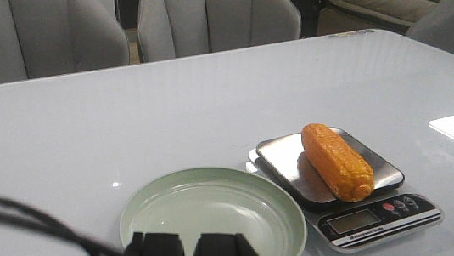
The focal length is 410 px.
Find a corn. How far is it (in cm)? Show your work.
Pixel: (348, 175)
Edges: (320, 175), (350, 148)
Size in the image = sqrt((350 - 320)^2 + (175 - 148)^2) = 40 px
Physical size ≈ 4.7 cm
Distance from the camera = focal length * physical size / size in the image = 410 * 4.7 / 40 = 48.2 cm
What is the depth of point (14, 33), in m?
1.07
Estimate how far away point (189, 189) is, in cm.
51.9
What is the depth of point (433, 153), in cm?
60.2
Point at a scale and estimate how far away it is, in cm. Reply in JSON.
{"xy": [352, 226], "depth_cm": 44.3}
